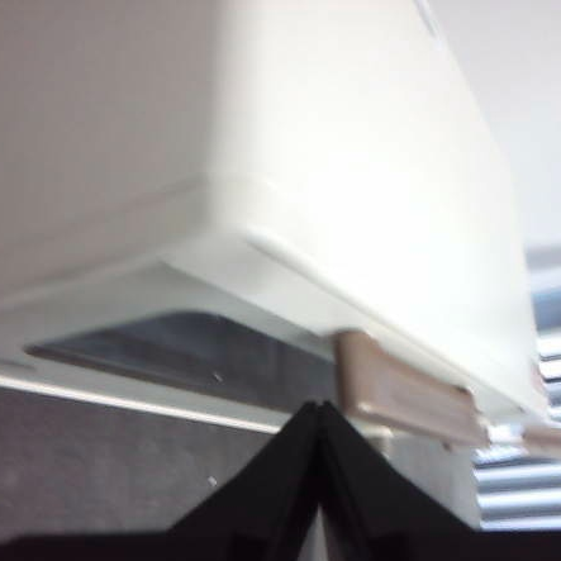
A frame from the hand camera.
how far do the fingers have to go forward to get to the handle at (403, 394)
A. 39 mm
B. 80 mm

B

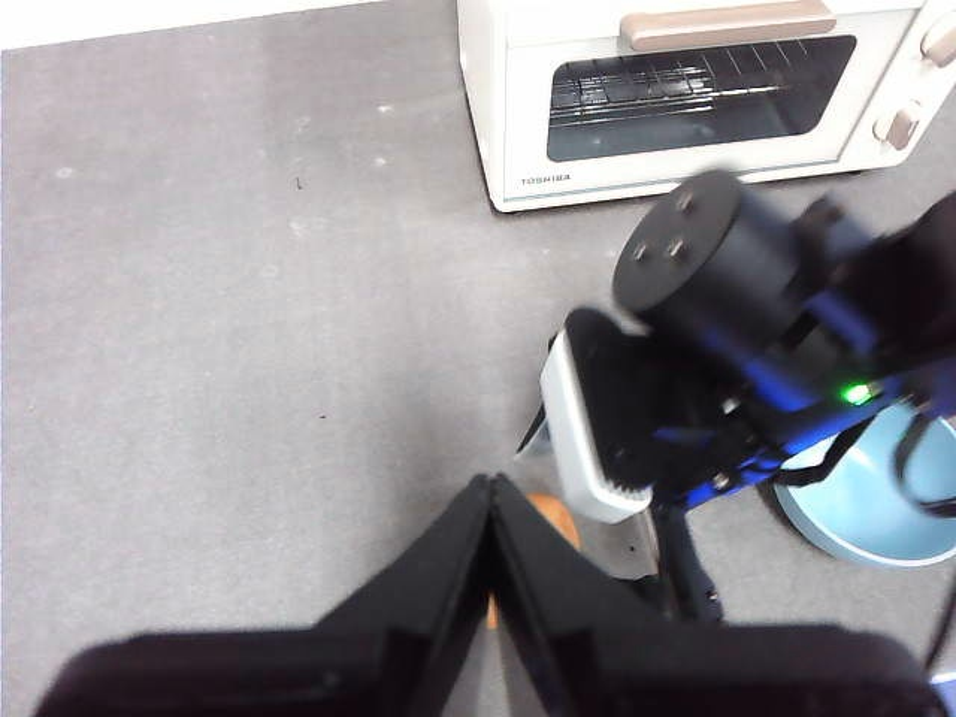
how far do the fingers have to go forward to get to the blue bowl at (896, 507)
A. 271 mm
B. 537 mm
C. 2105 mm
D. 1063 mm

A

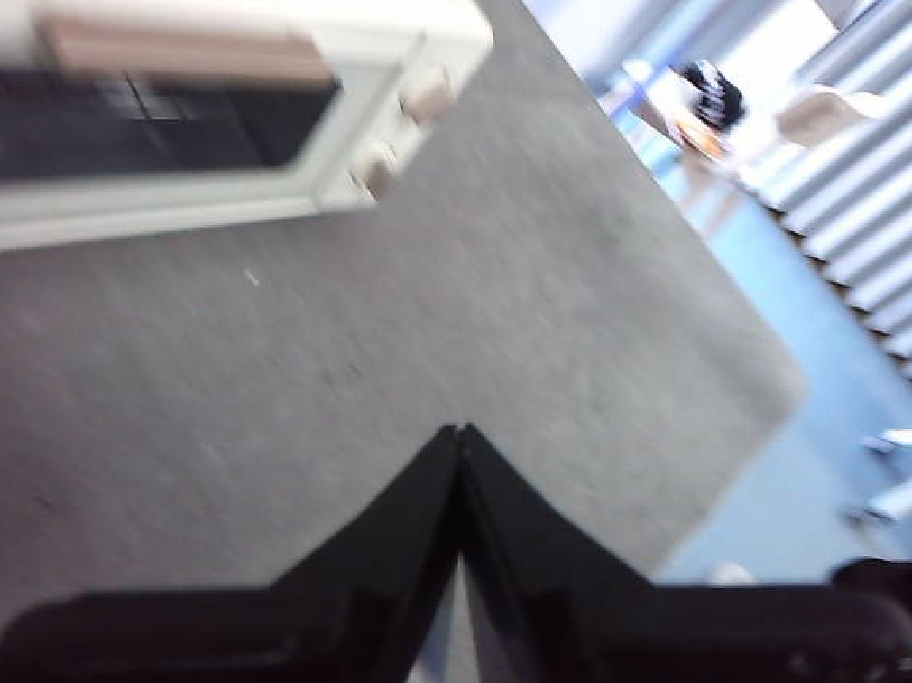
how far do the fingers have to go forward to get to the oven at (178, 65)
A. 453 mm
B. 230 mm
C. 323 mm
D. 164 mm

B

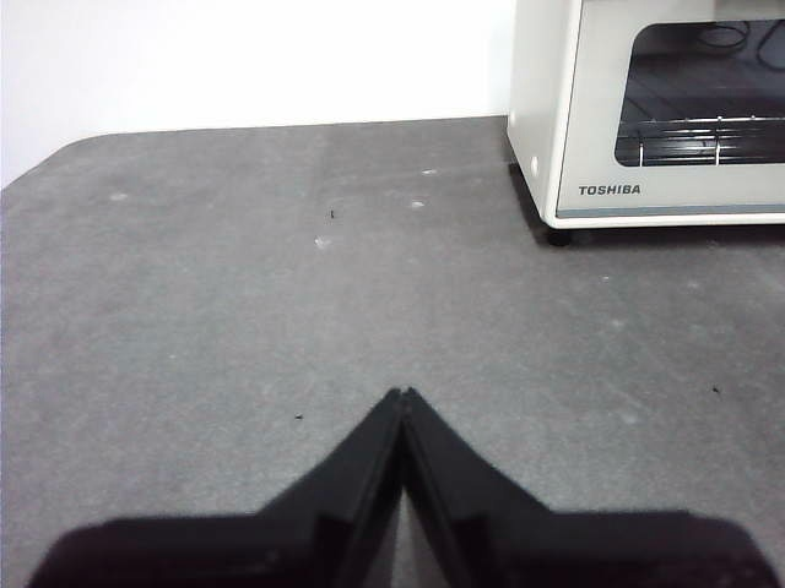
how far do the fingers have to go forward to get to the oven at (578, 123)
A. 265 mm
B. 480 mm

A

